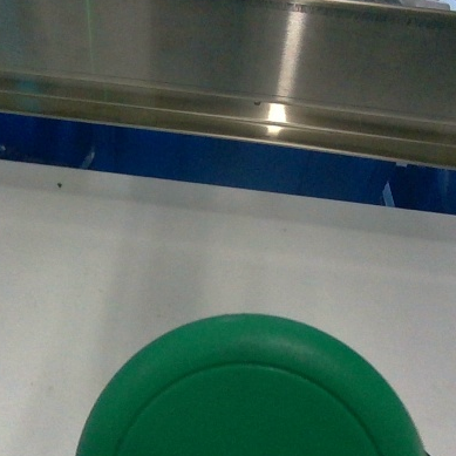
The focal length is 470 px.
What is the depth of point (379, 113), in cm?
32.4
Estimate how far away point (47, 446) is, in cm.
28.2
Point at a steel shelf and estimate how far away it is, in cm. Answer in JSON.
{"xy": [194, 55], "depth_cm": 31.2}
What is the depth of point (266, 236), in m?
0.41
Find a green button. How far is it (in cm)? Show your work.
Position in the image: (252, 443)
Edges: (83, 430), (416, 430)
Span in the image = 416 - 83 = 333 px
Physical span ≈ 4.7 cm
Depth = focal length × physical span / span in the image = 470 × 4.7 / 333 = 6.6 cm
